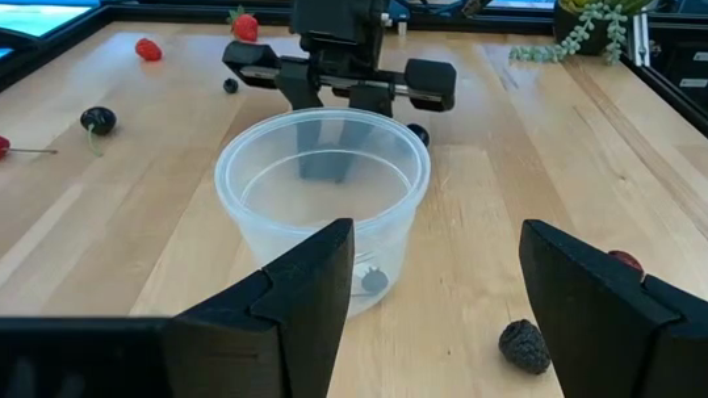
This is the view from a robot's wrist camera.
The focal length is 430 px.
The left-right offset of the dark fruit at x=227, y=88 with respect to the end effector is 0.19 m to the left.
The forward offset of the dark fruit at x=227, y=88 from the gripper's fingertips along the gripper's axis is 0.34 m.
